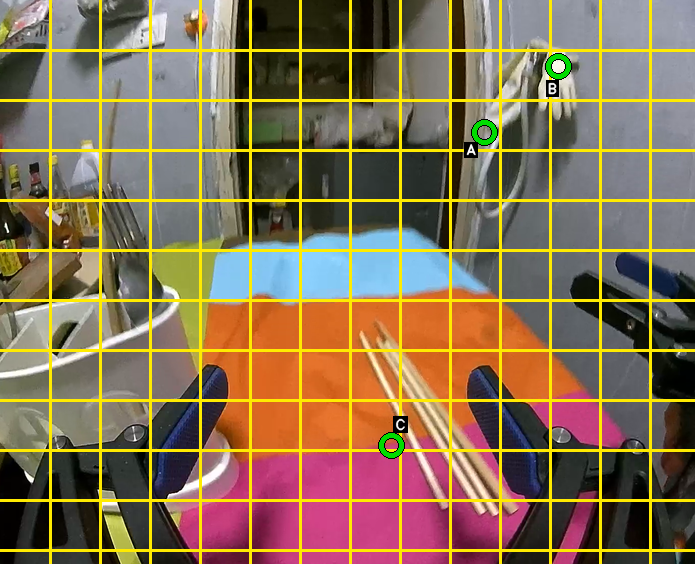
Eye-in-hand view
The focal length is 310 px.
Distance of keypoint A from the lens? 0.765 meters
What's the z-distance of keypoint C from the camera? 0.196 meters
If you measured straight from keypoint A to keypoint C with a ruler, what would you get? 0.873 meters
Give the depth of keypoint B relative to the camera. 0.485 meters
